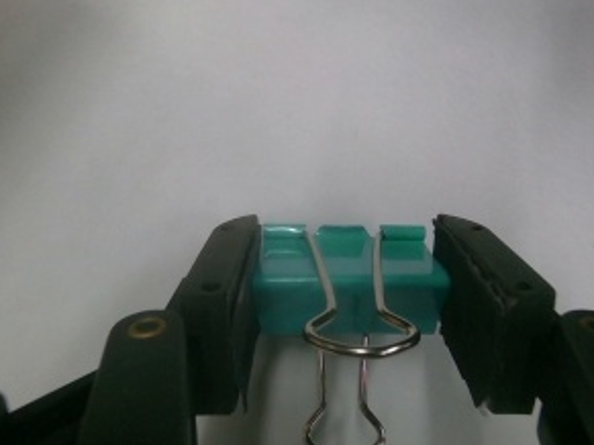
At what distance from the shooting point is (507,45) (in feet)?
0.574

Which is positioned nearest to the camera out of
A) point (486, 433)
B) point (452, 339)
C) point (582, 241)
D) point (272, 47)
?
point (452, 339)

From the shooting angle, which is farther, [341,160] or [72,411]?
[341,160]

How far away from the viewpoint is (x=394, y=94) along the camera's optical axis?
6.12 inches

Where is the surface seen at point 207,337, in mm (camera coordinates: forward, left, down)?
(67, 14, 18)

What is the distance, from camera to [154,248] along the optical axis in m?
0.119

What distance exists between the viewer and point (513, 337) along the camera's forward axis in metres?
0.067

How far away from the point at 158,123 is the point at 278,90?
1.62 inches

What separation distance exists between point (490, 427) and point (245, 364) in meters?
0.070

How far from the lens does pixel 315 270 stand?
88 millimetres

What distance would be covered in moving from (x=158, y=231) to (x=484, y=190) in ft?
0.332

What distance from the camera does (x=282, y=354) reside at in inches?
4.36

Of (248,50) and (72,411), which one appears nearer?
(72,411)

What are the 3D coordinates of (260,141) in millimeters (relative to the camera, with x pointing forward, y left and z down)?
(139, 12, -25)

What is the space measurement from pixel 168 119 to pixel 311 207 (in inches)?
2.09

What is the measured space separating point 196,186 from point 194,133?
0.063 ft

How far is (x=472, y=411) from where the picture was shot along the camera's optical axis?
0.110 m

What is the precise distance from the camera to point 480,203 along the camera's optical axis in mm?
139

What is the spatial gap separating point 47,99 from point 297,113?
7.7 cm

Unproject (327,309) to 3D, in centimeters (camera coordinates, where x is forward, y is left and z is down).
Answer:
(8.2, -0.6, 1.6)

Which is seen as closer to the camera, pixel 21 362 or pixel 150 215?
pixel 21 362

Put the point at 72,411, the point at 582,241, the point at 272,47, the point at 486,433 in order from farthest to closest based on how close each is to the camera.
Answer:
the point at 272,47, the point at 582,241, the point at 486,433, the point at 72,411

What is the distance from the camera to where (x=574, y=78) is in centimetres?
17.1
